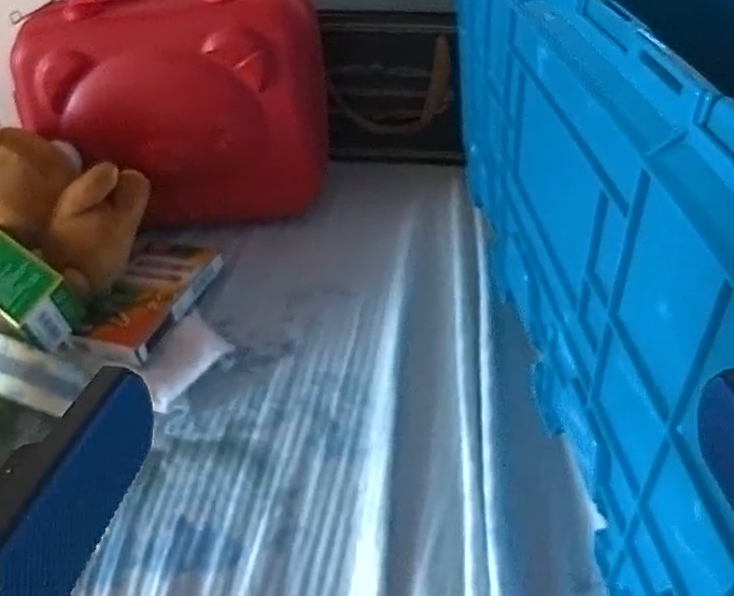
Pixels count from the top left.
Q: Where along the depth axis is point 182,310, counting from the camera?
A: roughly 517 millimeters
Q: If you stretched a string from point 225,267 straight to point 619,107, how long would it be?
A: roughly 424 millimeters
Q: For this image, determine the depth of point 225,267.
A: roughly 579 millimeters
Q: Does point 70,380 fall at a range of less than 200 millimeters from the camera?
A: no
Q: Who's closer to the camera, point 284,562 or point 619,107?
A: point 619,107
